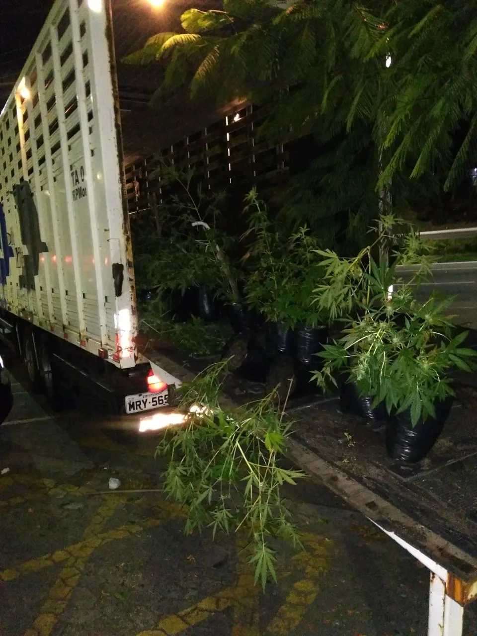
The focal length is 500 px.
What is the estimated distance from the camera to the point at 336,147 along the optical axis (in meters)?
4.38

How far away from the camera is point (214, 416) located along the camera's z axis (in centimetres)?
314

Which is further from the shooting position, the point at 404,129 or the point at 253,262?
the point at 253,262

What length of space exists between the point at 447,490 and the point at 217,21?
3216 millimetres

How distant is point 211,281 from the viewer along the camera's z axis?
5.71m

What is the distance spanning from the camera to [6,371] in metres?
5.11

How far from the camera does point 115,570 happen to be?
3023 millimetres

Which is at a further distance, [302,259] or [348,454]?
[302,259]

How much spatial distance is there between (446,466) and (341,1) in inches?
98.8

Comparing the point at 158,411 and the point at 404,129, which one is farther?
the point at 158,411

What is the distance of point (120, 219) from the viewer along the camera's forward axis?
339cm

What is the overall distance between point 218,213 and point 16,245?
2411 millimetres

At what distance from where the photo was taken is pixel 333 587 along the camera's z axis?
110 inches

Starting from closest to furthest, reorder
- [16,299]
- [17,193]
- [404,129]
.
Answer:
[404,129] < [17,193] < [16,299]

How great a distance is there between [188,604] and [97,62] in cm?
334

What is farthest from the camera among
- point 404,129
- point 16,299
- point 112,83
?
point 16,299

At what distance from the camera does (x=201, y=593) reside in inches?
110

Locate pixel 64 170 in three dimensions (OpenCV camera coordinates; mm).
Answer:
(-1359, -1153, 3906)

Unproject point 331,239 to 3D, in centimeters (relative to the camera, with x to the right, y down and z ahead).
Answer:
(85, -72, 456)

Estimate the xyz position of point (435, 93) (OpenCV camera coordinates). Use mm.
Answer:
(814, -930, 2068)

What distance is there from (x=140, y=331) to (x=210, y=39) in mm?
2616

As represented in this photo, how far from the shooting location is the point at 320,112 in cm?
356

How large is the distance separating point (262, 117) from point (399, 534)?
20.3 feet
